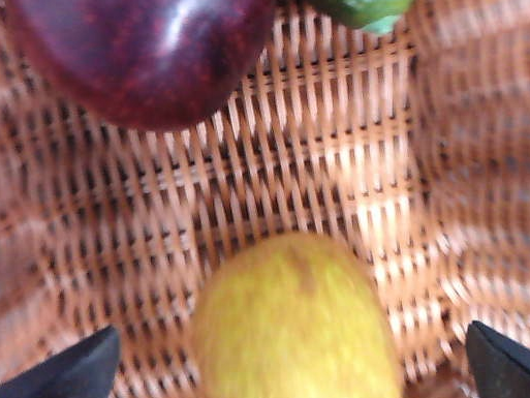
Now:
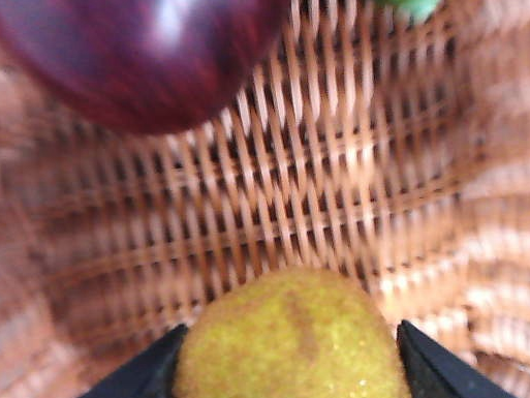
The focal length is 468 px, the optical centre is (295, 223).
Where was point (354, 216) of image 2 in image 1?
[335, 212]
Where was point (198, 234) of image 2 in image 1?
[193, 229]
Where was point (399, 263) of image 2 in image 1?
[377, 255]
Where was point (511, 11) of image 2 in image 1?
[460, 33]
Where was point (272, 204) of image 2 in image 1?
[259, 201]
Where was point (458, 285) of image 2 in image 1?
[430, 277]
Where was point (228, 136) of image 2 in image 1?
[220, 140]
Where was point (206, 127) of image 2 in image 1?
[200, 131]
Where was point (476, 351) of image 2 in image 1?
[451, 340]
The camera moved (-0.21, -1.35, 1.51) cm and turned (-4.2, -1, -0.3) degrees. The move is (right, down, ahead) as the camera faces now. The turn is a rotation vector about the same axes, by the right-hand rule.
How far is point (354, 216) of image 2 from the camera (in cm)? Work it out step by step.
Match in image 1: (335, 212)
Lens distortion: small
With the camera's turn undone = (335, 212) rotated by (4.2, 1, 0.3) degrees = (344, 178)
Disparity in y = 178 − 216 = -38 px
Pixels from centre = 178 − 223 = -45 px
Depth = (focal length × move down − pixels from centre × move ahead) / disparity = (468 × (-1.35) − (-45) × 1.51) / (-38) = (-631.8 − (-67.95)) / (-38) = -563.85 / (-38) = 14.8 cm
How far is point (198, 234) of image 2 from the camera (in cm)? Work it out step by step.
Match in image 1: (193, 229)
Lens distortion: small
With the camera's turn undone = (193, 229) rotated by (4.2, 1, 0.3) degrees = (201, 194)
Disparity in y = 194 − 234 = -40 px
Pixels from centre = 194 − 223 = -29 px
Depth = (focal length × move down − pixels from centre × move ahead) / disparity = (468 × (-1.35) − (-29) × 1.51) / (-40) = (-631.8 − (-43.79)) / (-40) = -588.01 / (-40) = 14.7 cm
